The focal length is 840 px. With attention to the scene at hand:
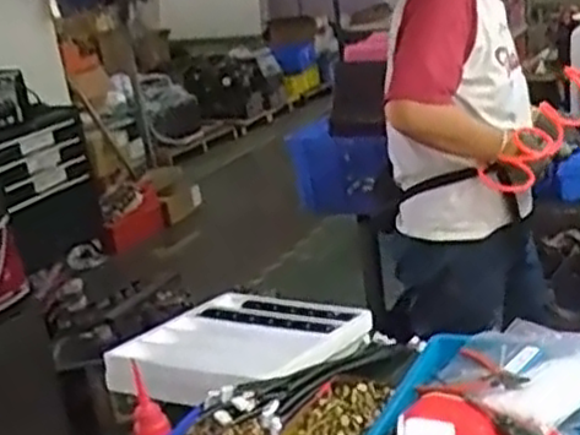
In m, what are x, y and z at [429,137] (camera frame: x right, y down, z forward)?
(0.255, -0.146, 1.522)

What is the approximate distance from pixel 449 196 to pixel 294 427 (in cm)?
67.9

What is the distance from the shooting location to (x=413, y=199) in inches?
65.44

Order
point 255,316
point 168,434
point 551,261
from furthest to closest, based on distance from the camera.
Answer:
point 551,261 > point 255,316 > point 168,434

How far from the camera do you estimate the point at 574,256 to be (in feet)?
7.492

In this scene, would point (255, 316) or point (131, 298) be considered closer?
point (255, 316)

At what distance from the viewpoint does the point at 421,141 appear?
5.016ft

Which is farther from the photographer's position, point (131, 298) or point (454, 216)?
point (131, 298)

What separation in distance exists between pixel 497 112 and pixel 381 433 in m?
0.805

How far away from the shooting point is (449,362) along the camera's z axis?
3.940 feet

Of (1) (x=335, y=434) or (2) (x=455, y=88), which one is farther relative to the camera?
(2) (x=455, y=88)

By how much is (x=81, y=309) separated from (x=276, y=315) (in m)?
1.171

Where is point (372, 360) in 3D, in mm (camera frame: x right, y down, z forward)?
(124, 216, 1266)

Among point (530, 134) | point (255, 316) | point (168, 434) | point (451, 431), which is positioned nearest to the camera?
point (451, 431)

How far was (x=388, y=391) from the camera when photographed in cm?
116.4

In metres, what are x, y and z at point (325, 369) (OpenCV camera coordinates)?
(0.051, 0.216, 1.203)

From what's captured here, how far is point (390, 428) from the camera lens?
40.30 inches

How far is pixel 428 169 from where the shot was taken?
1580 mm

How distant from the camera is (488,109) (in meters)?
1.588

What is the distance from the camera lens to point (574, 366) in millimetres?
1065

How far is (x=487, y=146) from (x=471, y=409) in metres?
0.602

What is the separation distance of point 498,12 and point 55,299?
5.029 feet

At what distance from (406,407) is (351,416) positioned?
88 millimetres
